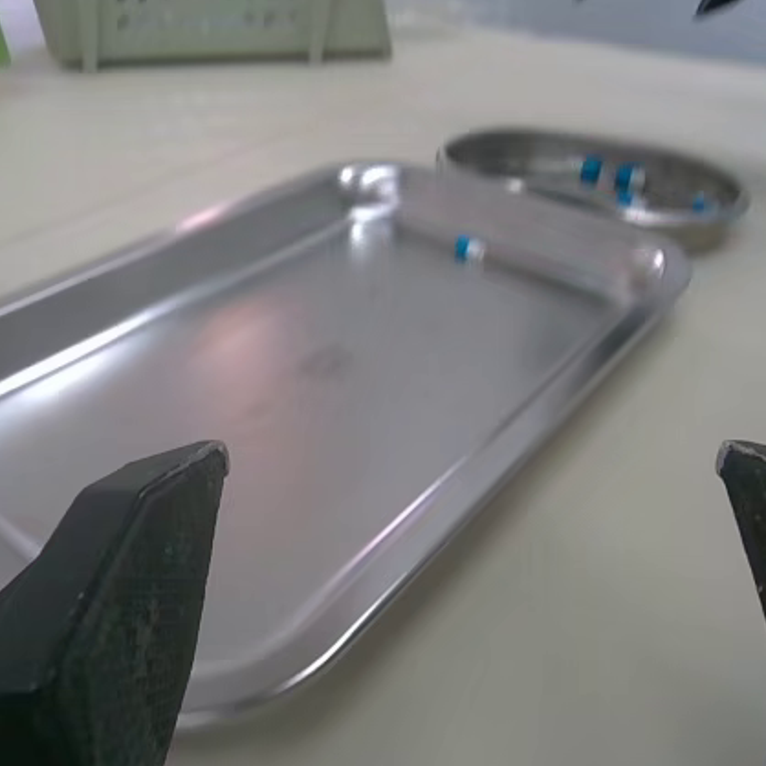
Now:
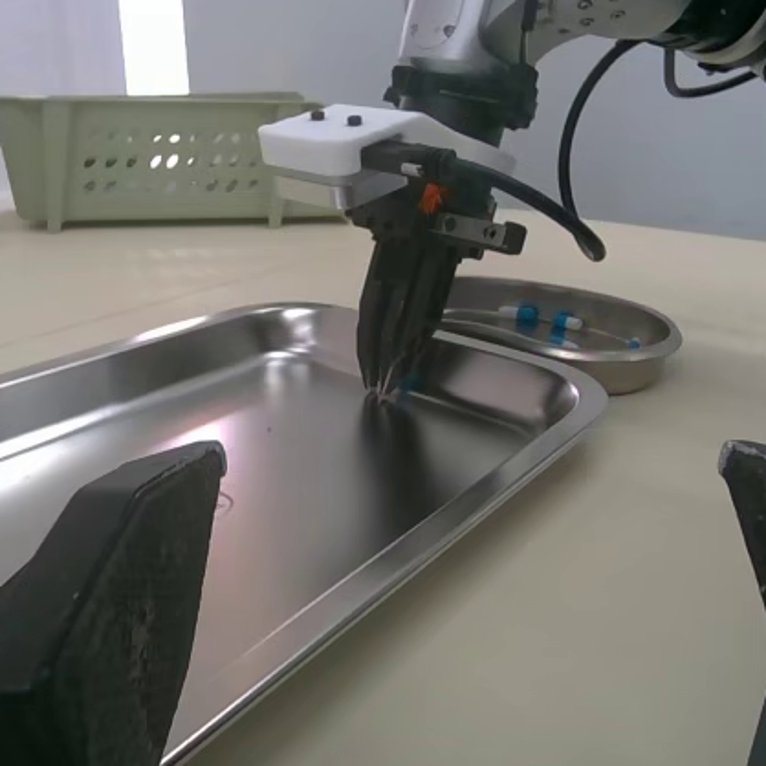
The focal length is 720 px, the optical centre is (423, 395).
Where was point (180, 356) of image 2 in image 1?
[271, 221]
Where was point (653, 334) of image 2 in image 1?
[720, 190]
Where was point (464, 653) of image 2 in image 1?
[585, 500]
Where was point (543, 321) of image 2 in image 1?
[606, 173]
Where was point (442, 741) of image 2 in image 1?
[579, 570]
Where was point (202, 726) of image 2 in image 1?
[412, 564]
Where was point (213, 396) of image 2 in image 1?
[309, 261]
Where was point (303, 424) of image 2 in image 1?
[400, 289]
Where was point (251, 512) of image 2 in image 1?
[376, 377]
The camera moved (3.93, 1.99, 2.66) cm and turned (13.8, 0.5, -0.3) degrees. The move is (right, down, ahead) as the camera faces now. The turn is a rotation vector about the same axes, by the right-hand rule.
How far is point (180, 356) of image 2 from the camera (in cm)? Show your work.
Same point in image 1: (271, 221)
Lens distortion: small
Corrected for the turn = (271, 221) rotated by (-13.8, -0.5, 0.3) degrees = (269, 397)
Parallax in x = 269 - 180 = 89 px
Pixels from centre = 269 - 423 = -154 px
Depth = (focal length * move right - pixels from centre * move ahead) / parallax = (720 * 3.93 - (-154) * 2.66) / 89 = (2829.6 - (-409.64)) / 89 = 3239.24 / 89 = 36.4 cm
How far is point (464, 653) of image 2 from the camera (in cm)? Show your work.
Same point in image 1: (585, 500)
Lens distortion: small
Corrected for the turn = (585, 500) rotated by (-13.8, -0.5, 0.3) degrees = (588, 688)
Parallax in x = 588 - 464 = 124 px
Pixels from centre = 588 - 423 = 165 px
Depth = (focal length * move right - pixels from centre * move ahead) / parallax = (720 * 3.93 - 165 * 2.66) / 124 = (2829.6 - 438.9) / 124 = 2390.7 / 124 = 19.3 cm
